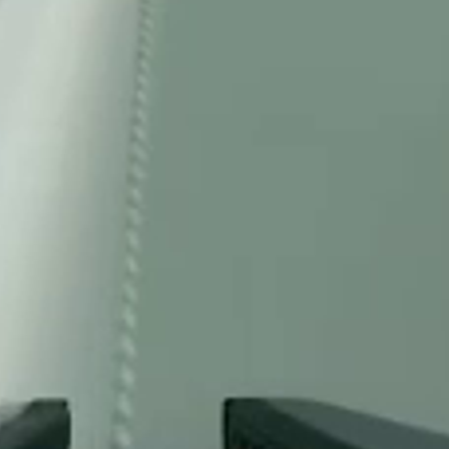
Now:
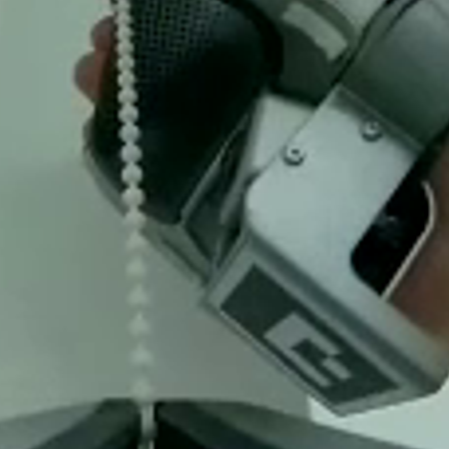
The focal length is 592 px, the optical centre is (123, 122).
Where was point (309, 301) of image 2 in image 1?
moved
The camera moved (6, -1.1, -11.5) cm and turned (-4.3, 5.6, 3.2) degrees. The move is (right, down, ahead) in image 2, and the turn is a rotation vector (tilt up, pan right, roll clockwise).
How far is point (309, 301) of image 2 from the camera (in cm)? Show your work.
Match in image 1: it moved, so can't triangulate
Depth ≈ 12.0 cm
